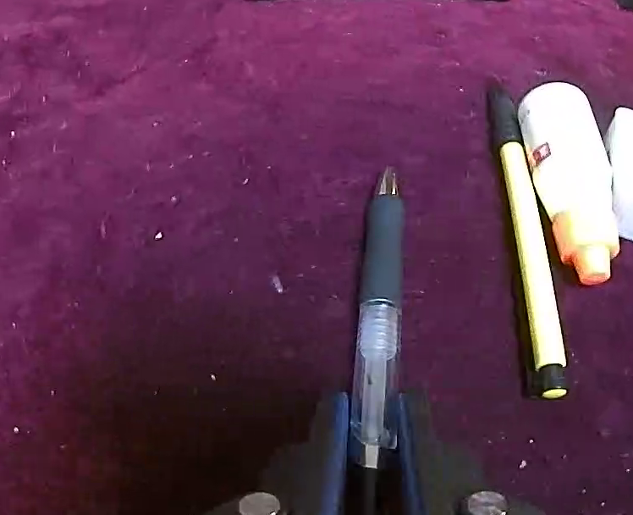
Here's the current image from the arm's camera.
Compute the depth of the spot at (x=68, y=251) in camera coordinates.
=> 156 mm
How far does the spot at (x=521, y=117) lie from the point of view of this shot?
=> 173 mm
Tell me the distance from the viewpoint to the spot at (x=596, y=245).
=> 140 mm
What's the camera's distance to the spot at (x=389, y=503)?
=> 106 mm
How far from the camera would you say the spot at (x=209, y=57) is?
=> 212 mm
Can you measure the spot at (x=236, y=189) to the spot at (x=68, y=251)?
=> 60 mm
